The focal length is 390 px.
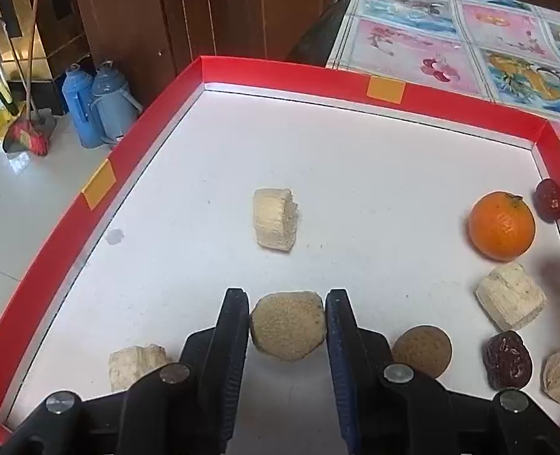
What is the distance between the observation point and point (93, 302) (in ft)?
0.53

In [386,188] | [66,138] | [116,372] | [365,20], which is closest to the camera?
[116,372]

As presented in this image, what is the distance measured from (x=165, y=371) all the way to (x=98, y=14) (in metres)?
1.61

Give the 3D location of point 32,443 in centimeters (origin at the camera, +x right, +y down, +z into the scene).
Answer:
(-4.7, 4.2, 5.5)

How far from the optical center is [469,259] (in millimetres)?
177

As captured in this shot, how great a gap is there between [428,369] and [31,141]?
192.4cm

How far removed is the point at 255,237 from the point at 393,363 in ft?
0.36

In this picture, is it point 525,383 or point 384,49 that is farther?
point 384,49

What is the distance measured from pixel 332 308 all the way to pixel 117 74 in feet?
4.94

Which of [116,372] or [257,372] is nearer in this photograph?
[116,372]

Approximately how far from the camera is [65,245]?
0.16 meters

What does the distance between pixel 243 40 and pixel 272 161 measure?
1.36 m

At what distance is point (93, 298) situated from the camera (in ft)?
0.53

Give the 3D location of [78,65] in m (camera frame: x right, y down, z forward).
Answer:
(-0.901, -0.702, 1.439)

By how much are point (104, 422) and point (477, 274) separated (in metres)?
0.17

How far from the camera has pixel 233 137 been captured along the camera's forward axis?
0.774 feet

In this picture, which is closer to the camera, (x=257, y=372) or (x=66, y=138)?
(x=257, y=372)

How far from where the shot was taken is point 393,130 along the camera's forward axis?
244 millimetres

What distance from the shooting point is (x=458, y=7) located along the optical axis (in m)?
0.45

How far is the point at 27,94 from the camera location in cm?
148.6

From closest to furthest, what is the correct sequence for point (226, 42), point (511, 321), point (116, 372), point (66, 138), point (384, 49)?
point (116, 372)
point (511, 321)
point (384, 49)
point (226, 42)
point (66, 138)

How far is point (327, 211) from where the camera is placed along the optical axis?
197 millimetres

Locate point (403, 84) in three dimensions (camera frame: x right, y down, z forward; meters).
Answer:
(0.084, -0.096, 0.240)
